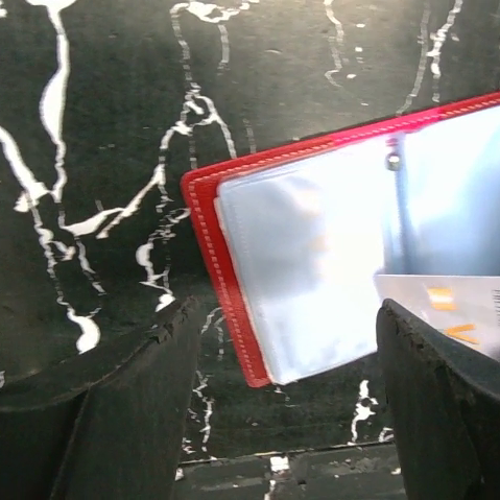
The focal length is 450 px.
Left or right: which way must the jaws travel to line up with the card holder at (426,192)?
Confirmed: right.

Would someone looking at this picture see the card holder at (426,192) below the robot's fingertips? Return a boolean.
False.

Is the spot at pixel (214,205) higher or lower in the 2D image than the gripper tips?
The spot at pixel (214,205) is higher in the 2D image.

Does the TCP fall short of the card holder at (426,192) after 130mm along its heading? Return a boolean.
False

